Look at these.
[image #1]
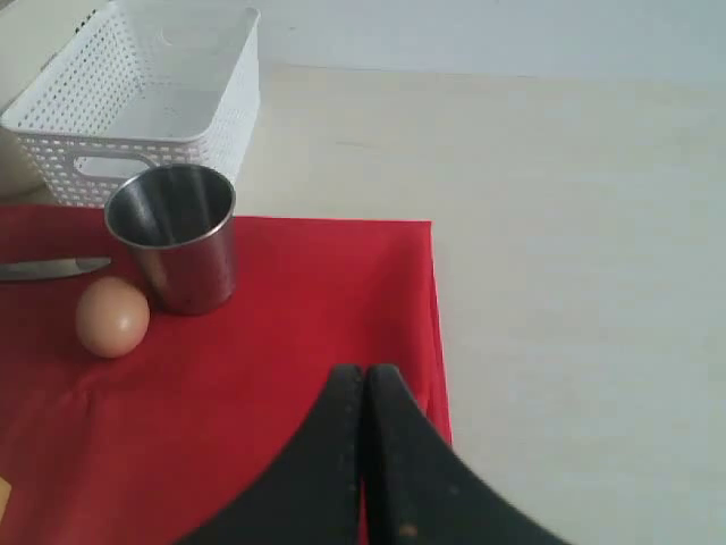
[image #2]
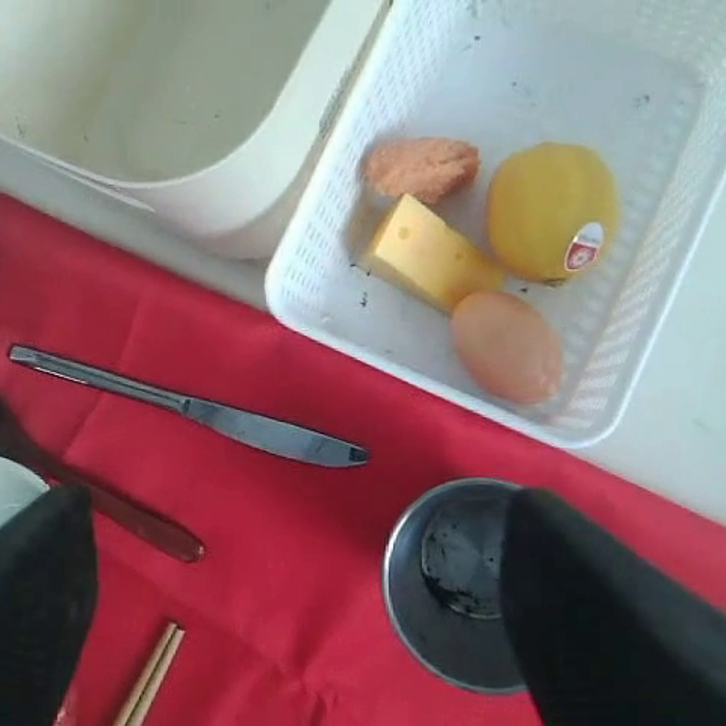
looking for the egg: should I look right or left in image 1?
left
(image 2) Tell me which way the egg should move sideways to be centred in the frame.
left
